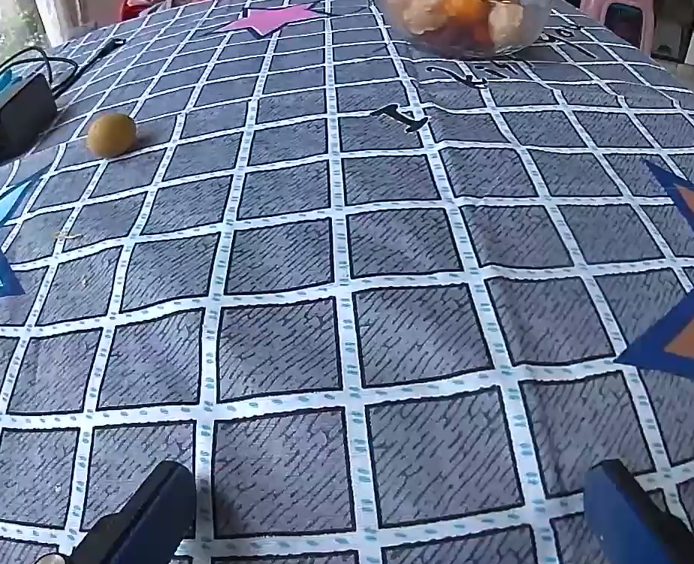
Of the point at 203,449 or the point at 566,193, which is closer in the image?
the point at 203,449

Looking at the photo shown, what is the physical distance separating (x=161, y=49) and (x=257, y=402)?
36.7 centimetres

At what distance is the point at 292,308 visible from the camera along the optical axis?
0.146 metres

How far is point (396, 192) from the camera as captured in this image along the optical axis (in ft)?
0.593

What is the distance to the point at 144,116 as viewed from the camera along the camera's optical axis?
258 millimetres

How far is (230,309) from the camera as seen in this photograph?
147 mm

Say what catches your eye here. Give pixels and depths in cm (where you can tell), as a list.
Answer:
- black charger (17, 113)
- single loose fruit (111, 133): 21.8 cm
- table (415, 244): 16.0 cm
- glass bowl (464, 41)

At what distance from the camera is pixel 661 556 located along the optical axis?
0.195 ft

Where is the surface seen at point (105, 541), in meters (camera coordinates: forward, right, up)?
(0.068, -0.047, -0.046)

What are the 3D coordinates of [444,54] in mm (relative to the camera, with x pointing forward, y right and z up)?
(277, 61, 153)

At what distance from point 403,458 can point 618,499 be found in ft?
0.178

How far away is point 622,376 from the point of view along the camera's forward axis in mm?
119

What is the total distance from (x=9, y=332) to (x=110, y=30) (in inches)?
18.47

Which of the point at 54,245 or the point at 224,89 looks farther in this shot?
the point at 224,89

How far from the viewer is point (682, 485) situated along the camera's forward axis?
9.4cm

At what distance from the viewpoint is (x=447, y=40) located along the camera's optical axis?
0.269 meters

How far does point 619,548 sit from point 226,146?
0.732 feet

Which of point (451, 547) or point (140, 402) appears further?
point (140, 402)
